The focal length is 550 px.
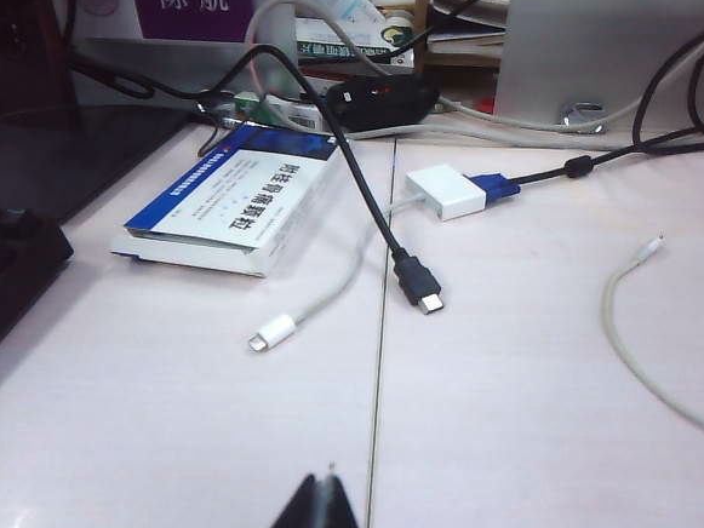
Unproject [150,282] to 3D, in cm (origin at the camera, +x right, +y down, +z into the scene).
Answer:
(-12.4, 1.2, 34.7)

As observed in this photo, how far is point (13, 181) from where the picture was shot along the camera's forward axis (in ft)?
1.43

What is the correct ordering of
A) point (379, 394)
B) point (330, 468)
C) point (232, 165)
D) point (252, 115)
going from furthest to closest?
1. point (252, 115)
2. point (232, 165)
3. point (379, 394)
4. point (330, 468)

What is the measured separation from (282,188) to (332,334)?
139mm

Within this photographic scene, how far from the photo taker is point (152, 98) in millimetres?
563

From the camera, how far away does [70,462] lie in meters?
0.24

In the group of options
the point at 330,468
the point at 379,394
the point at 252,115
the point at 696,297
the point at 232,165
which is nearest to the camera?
the point at 330,468

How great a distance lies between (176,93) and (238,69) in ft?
0.36

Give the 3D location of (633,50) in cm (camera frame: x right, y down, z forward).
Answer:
(25.8, -19.6, 49.8)

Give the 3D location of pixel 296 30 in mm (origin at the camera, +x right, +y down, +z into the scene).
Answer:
(-54, -225, 538)

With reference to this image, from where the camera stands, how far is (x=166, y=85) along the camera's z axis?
1.842ft

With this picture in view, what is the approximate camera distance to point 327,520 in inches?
3.21

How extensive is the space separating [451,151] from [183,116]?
10.22 inches

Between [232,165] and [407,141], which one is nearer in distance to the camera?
[232,165]

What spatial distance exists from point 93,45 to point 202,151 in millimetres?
172

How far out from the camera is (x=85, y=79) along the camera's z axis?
560 mm

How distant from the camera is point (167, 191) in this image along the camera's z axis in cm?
39.6

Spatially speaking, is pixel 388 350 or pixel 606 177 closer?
pixel 388 350

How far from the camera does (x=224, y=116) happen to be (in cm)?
53.5

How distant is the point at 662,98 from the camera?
0.52 metres

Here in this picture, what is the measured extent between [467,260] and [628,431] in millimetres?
148

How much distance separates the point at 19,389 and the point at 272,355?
12.2cm

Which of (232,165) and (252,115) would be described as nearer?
(232,165)
